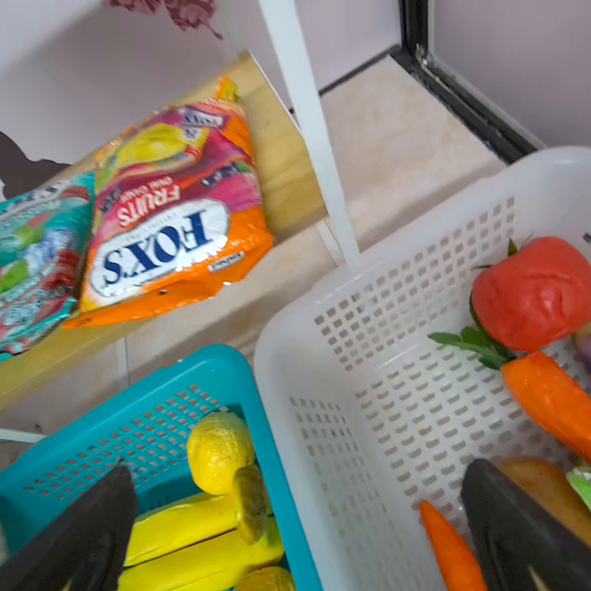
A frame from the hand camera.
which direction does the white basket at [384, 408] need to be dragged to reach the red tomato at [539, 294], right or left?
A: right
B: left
A
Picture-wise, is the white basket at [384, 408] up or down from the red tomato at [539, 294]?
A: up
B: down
B
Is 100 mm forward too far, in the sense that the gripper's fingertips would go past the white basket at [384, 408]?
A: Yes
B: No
B
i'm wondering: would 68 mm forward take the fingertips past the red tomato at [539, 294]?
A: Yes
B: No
B
